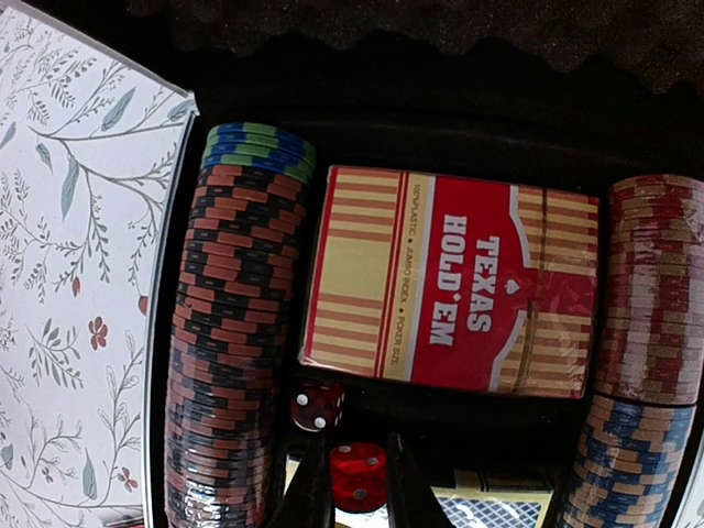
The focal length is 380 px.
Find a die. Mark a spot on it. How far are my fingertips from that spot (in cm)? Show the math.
Where the fingertips would meet: pixel (358, 454), depth ~ 9.3 cm
Die: pixel (316, 402), depth ~ 11.7 cm
Ahead = object depth - fingertip depth = 11.7 - 9.3 = 2.4 cm
Right of the fingertips ~ -1.4 cm
Down from the fingertips ~ -0.6 cm
Total distance = sqrt(ahead**2 + right**2 + down**2) = sqrt(2.4**2 + (-1.4)**2 + (-0.6)**2) = 2.8 cm
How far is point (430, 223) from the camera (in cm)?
11.2
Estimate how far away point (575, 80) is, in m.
0.090
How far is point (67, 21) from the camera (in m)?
0.060
